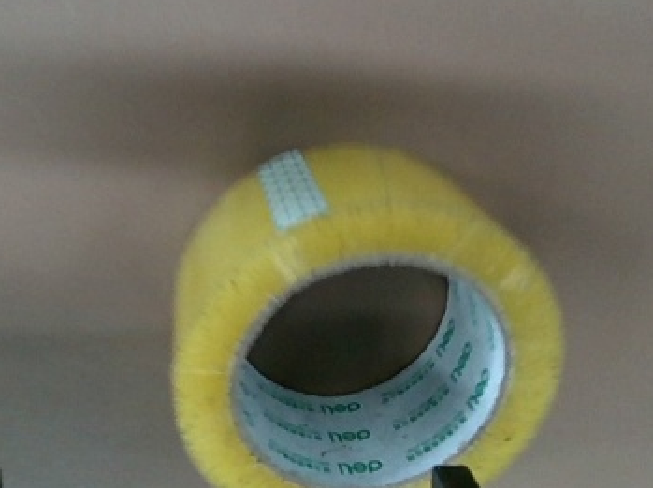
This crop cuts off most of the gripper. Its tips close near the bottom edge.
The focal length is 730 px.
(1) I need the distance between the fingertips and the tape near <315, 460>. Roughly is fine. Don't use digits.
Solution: Two inches
